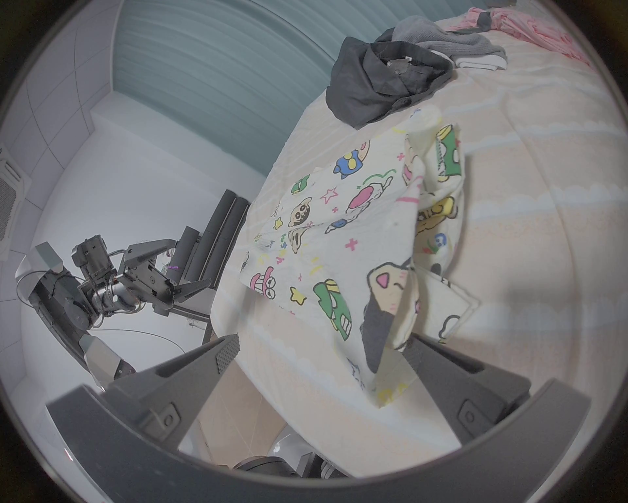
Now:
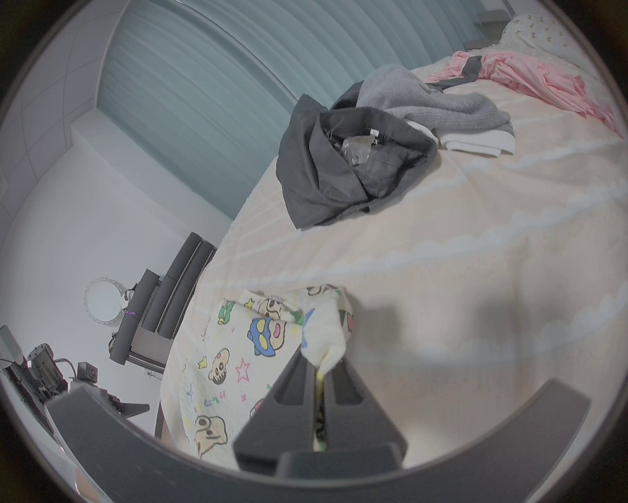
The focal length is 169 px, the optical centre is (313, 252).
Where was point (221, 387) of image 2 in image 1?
[305, 222]
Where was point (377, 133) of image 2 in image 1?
[410, 58]
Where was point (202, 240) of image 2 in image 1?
[237, 196]
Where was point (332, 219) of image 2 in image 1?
[382, 116]
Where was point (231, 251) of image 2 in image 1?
[283, 174]
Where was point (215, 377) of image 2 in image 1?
[296, 221]
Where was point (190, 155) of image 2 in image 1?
[219, 115]
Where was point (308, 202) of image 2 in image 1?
[363, 104]
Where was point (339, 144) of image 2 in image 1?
[384, 63]
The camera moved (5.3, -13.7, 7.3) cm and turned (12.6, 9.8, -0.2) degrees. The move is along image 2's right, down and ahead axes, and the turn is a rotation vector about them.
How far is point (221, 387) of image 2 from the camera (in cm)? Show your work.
Match in image 1: (305, 222)
Lens distortion: too large to triangulate
Depth by eye ≈ 13.5 cm
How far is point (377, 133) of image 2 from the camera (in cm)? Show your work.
Match in image 1: (410, 58)
Lens distortion: too large to triangulate
Depth by eye ≈ 18.1 cm
